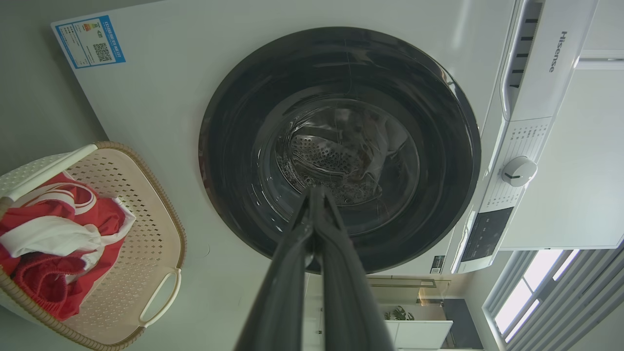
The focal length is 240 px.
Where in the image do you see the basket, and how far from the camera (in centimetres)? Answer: (146,243), 48cm
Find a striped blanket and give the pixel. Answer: Not in this picture
